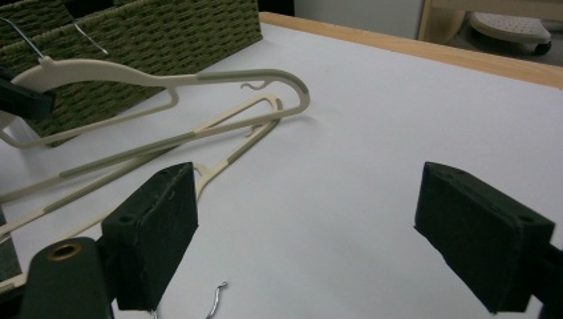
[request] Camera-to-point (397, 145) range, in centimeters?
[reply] 29 cm
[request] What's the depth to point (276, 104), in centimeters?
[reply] 36 cm
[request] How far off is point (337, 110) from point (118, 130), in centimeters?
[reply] 28 cm
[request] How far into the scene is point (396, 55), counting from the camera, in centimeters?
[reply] 42 cm
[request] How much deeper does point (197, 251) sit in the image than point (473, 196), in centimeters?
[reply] 16 cm
